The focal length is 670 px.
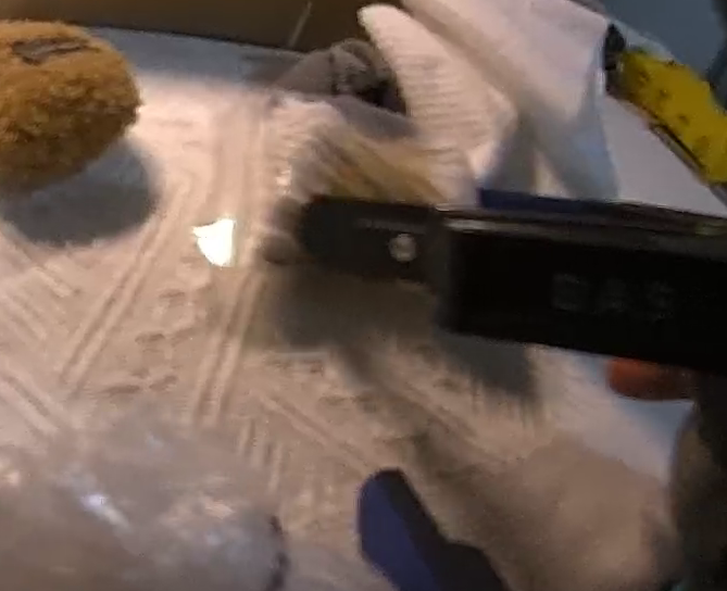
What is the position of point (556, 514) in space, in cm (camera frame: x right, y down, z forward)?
(5.8, 6.0, 17.8)

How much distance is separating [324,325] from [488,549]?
3.00 inches

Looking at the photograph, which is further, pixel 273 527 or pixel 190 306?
pixel 190 306

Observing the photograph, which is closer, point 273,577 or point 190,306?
point 273,577

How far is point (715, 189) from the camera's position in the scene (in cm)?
49.5

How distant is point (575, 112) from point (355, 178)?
4.05 inches

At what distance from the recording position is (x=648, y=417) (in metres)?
0.23

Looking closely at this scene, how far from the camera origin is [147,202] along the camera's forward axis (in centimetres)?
19.1

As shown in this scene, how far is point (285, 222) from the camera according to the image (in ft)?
0.59

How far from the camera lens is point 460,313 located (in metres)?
0.12

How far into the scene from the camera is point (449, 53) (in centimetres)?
25.3

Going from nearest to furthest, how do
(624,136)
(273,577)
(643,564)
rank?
(273,577) → (643,564) → (624,136)

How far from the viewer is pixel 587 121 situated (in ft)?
0.79

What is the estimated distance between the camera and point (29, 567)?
10.1cm

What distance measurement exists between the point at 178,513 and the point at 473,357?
0.11 meters

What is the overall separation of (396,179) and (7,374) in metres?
0.12

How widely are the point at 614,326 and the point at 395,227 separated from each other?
2.38 inches

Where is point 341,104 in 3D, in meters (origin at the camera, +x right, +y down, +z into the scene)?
(-0.005, -0.060, 0.208)

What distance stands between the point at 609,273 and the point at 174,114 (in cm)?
17.8

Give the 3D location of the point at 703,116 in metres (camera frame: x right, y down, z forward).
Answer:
(0.297, -0.145, 0.498)

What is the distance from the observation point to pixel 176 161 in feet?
0.70

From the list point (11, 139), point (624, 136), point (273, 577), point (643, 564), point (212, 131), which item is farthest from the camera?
point (624, 136)
